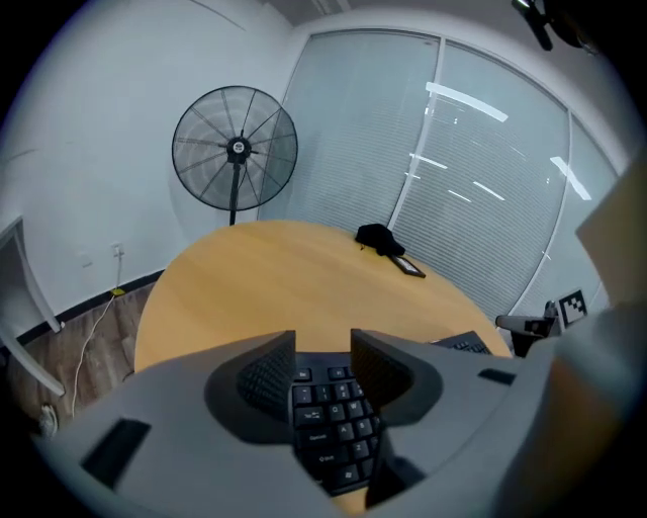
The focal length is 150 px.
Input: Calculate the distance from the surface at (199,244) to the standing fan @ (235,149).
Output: About 75.8 cm.
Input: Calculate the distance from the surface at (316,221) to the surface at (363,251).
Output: About 54.9 cm.
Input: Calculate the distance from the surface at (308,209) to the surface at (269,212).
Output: About 38.4 cm.
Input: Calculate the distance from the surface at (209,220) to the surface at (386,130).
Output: About 138.0 cm.
